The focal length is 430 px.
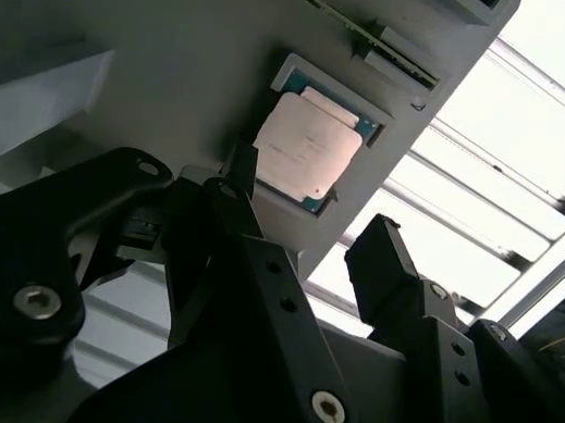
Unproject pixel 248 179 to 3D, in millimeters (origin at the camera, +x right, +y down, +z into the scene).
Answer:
(-10, -9, 126)

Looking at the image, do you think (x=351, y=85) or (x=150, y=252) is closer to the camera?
(x=150, y=252)

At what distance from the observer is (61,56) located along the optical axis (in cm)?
16.3

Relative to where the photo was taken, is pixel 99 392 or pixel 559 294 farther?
pixel 559 294

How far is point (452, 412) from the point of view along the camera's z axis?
0.072m

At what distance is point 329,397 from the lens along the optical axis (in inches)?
2.48

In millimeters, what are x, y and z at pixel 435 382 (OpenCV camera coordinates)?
(28, 31, 78)

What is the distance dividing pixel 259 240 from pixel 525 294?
0.231 m

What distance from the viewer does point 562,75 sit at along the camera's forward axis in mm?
206

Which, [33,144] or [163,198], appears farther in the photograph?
[33,144]

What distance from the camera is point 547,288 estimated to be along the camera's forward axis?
25.9 centimetres

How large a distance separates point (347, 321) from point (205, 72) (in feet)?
0.563

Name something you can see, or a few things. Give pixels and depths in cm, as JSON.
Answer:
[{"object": "cpu", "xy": [306, 147], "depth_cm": 19.8}]

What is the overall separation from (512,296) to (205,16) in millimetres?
234

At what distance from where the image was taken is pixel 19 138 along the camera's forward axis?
0.149 meters

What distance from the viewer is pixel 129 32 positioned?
7.52 inches

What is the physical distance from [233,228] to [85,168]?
0.035 m

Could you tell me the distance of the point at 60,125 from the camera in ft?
0.687
